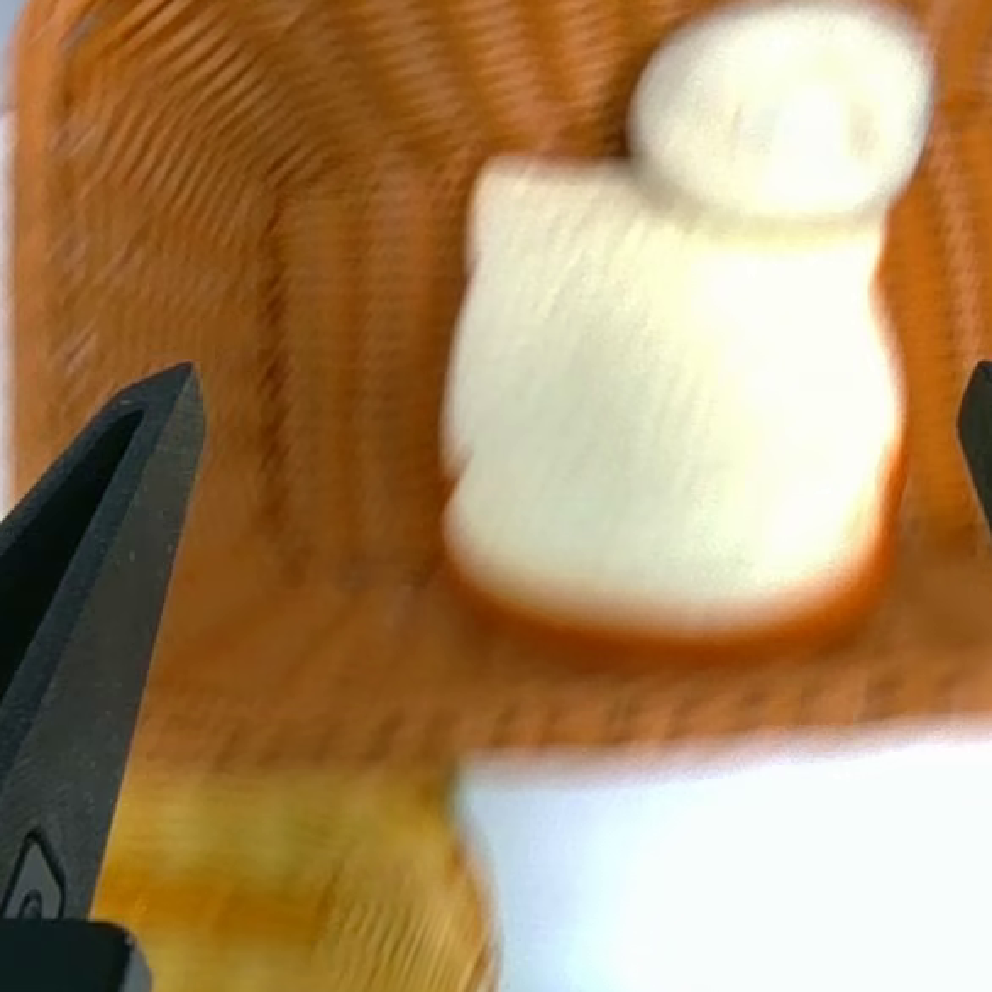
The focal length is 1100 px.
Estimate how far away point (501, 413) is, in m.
0.244
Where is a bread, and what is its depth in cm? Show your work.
Pixel: (672, 391)
Edges: (466, 300), (887, 331)
Apparent size = √((887 − 466)² + (331 − 300)²) = 422 px
Physical size ≈ 9.7 cm
Depth = focal length × physical size ÷ apparent size = 1100 × 9.7 ÷ 422 = 25.3 cm
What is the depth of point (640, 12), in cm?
26.9
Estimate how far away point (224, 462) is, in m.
0.304
